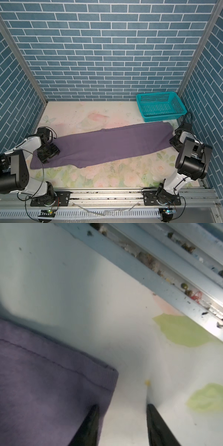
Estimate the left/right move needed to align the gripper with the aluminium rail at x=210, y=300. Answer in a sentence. Laterally, the aluminium rail at x=210, y=300 lies away from the gripper tips by 0.074 meters to the right.
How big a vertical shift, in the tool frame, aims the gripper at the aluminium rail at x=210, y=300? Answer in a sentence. In the wrist camera image, the vertical offset of the aluminium rail at x=210, y=300 from the gripper's pointing line is 0.068 meters up.
